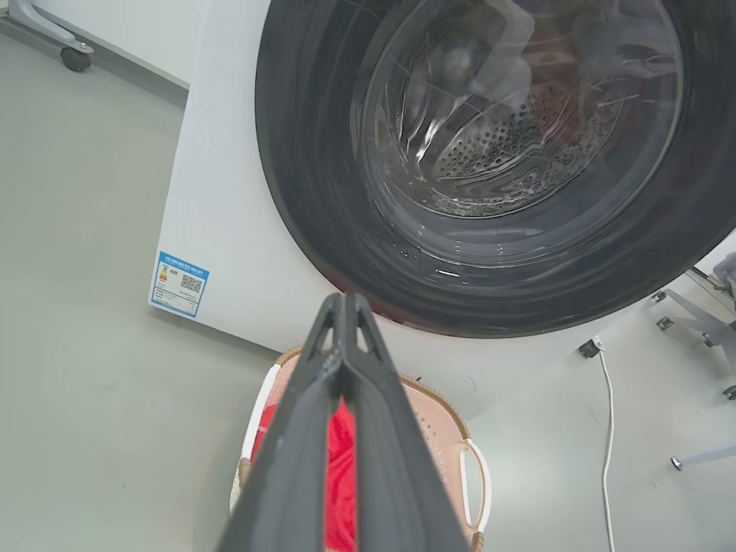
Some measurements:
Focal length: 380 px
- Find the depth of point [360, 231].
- I'd say 431 millimetres.
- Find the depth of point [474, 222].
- I'd say 466 millimetres.
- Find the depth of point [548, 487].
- I'd say 765 millimetres.
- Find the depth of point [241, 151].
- I'd say 402 millimetres.
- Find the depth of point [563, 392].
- I'd say 1039 millimetres.
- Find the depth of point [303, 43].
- I'd say 315 millimetres.
